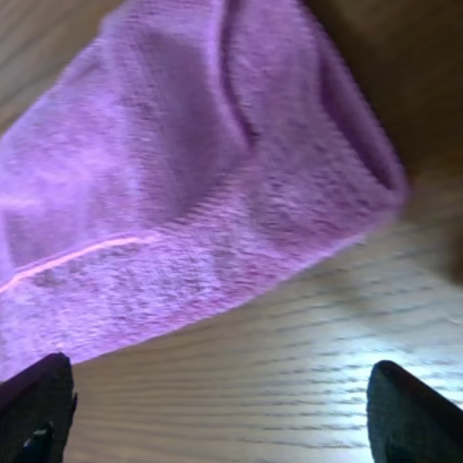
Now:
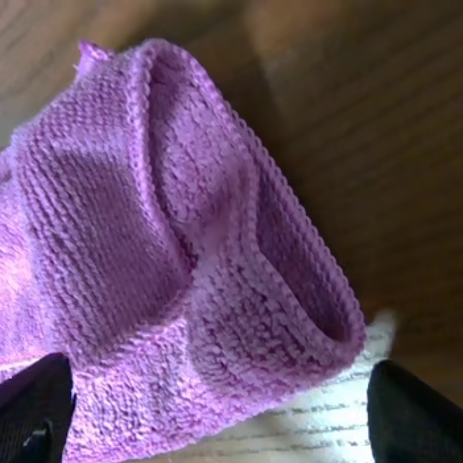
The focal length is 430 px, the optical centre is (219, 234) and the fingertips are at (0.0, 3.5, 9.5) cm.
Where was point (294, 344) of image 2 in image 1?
[348, 187]
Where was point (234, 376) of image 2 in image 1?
[293, 222]
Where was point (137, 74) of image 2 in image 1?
out of view
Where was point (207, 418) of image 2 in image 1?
[266, 268]
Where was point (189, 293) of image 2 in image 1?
[252, 161]
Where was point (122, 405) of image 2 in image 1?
[185, 275]
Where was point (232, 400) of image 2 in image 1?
[291, 247]
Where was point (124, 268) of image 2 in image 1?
[196, 141]
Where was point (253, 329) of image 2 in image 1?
[313, 177]
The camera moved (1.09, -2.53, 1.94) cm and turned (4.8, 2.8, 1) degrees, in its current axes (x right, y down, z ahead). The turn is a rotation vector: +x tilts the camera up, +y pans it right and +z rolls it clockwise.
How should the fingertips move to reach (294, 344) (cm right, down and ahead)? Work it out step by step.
In image 1: (348, 187)
Lens distortion: small
Without the rotation = (348, 187) rotated by (-4.8, -2.8, -1) degrees = (324, 222)
Disparity in y = 222 - 344 = -122 px
Pixels from centre = 222 - 234 = -12 px
Depth = (focal length · move down - pixels from centre · move ahead) / disparity = (430 · (-2.53) - (-12) · 1.94) / (-122) = (-1087.9 - (-23.28)) / (-122) = -1064.62 / (-122) = 8.7 cm
Right of the camera = (x - centre x) · depth / focal length = (294 - 219) · 8.7 / 430 = 1.5 cm
Down from the camera = (y - centre y) · depth / focal length = (344 - 234) · 8.7 / 430 = 2.2 cm
From the fingertips = (right, down, depth) - fingertips = (1.5, 2.2, 8.7) - (0.0, 3.5, 9.5) = (1.5, -1.3, -0.8) cm
Between the fingers? maybe
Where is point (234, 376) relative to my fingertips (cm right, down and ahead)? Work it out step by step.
In image 1: (293, 222)
Lens distortion: small
Without the rotation = (293, 222) rotated by (-4.8, -2.8, -1) degrees = (272, 257)
Disparity in y = 257 - 376 = -119 px
Pixels from centre = 257 - 234 = 23 px
Depth = (focal length · move down - pixels from centre · move ahead) / disparity = (430 · (-2.53) - 23 · 1.94) / (-119) = (-1087.9 - 44.62) / (-119) = -1132.52 / (-119) = 9.5 cm
Right of the camera = (x - centre x) · depth / focal length = (234 - 219) · 9.5 / 430 = 0.3 cm
Down from the camera = (y - centre y) · depth / focal length = (376 - 234) · 9.5 / 430 = 3.1 cm
From the fingertips = (right, down, depth) - fingertips = (0.3, 3.1, 9.5) - (0.0, 3.5, 9.5) = (0.3, -0.4, 0.0) cm
Between the fingers? yes
